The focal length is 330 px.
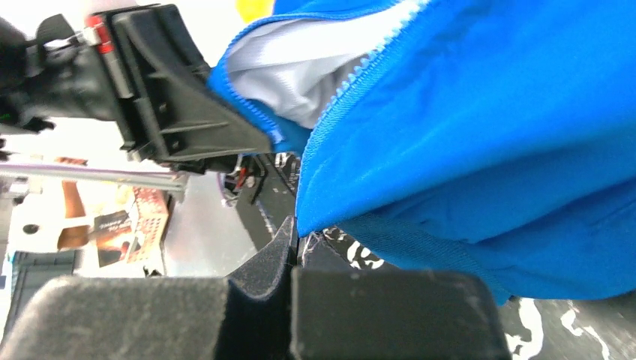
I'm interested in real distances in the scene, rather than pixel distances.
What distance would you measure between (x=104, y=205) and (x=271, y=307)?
148.7 centimetres

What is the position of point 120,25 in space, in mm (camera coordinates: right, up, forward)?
(-119, 95, 193)

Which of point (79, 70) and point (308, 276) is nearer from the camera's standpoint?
point (308, 276)

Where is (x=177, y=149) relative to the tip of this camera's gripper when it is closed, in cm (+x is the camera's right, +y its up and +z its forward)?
(-9.9, 4.3, 9.7)

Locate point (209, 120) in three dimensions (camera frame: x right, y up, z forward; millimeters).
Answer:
(-78, 45, 233)

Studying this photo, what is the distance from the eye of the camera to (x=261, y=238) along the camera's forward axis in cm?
49.9

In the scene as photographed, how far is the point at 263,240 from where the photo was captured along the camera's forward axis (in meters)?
0.49

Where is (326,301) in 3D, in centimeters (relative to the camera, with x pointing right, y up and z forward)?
(0.1, -1.1, 3.1)

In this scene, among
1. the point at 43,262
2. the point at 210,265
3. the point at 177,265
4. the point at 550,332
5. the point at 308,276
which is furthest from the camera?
the point at 43,262

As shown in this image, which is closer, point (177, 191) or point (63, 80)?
point (63, 80)

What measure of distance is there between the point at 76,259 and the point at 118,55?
2.77m

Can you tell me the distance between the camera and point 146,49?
0.655 feet

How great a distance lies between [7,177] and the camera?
2.695ft

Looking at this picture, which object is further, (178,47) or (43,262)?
(43,262)

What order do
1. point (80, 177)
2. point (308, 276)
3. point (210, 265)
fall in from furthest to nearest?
point (80, 177)
point (210, 265)
point (308, 276)

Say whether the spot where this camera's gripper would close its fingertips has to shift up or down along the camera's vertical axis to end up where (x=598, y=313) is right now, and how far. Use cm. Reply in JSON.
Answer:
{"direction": "down", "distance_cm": 5.6}

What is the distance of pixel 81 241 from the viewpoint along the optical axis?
1334mm

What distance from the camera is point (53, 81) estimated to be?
230 mm

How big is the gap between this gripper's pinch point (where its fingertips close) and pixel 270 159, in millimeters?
367

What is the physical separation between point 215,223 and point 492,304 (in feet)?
2.21

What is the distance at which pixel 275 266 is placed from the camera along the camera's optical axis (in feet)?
0.28

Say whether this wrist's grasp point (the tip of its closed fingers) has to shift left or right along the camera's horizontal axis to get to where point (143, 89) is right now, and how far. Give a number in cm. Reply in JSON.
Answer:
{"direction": "left", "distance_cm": 10.8}

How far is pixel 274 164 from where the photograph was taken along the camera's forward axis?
0.50 metres

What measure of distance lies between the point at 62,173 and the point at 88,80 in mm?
647

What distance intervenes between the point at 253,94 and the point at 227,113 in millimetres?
23

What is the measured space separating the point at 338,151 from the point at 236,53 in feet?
0.45

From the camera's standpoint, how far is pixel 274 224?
0.48 metres
